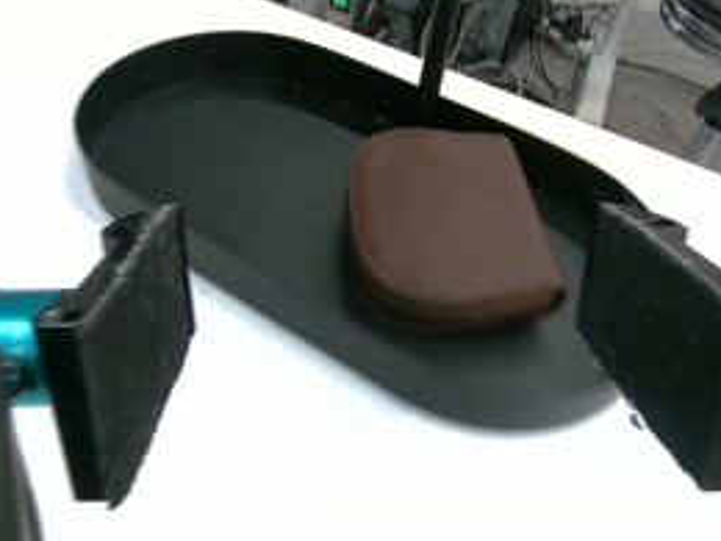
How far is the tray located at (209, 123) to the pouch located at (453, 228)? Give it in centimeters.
16.5
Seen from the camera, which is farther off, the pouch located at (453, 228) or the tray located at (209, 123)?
tray
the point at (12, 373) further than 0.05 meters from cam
yes
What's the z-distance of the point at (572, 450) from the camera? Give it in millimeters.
223
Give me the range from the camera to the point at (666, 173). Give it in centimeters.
36.0
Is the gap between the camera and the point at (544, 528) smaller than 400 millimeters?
yes
